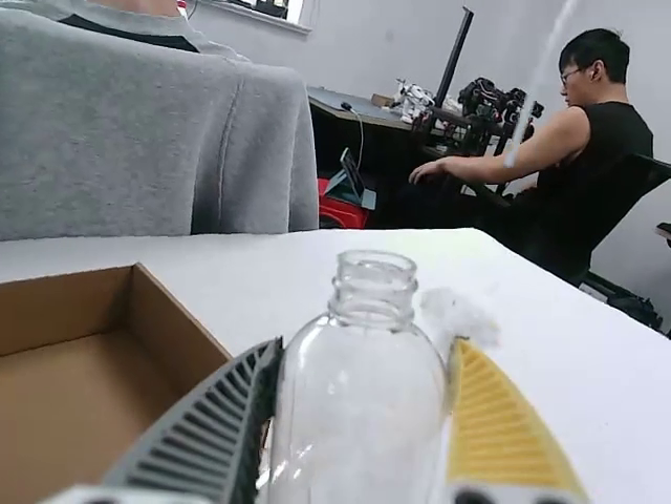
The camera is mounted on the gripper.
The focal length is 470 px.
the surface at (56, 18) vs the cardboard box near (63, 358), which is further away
My answer is the surface at (56, 18).
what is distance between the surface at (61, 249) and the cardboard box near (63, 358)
Looks like 0.16 m.
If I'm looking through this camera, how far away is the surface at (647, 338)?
Looks like 0.54 m.
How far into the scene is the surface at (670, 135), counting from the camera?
Roughly 2.23 m from the viewpoint.
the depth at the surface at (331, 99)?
The depth is 2.33 m.
